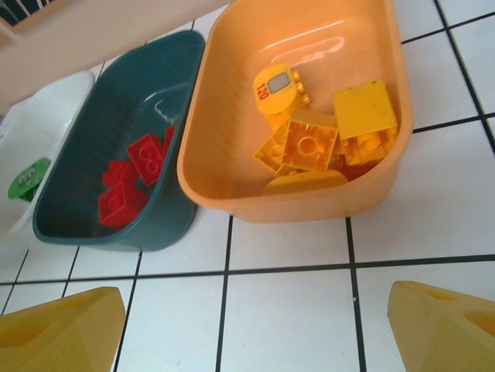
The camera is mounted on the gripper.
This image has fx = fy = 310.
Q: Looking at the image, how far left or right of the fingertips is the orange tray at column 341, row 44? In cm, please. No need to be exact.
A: Right by 9 cm.
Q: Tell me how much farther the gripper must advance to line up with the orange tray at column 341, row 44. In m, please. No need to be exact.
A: 0.27 m.
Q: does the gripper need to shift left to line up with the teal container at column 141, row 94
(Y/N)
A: Y.
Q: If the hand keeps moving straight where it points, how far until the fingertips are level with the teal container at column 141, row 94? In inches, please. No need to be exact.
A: 14 in.
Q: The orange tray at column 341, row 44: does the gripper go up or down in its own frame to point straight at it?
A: Up.
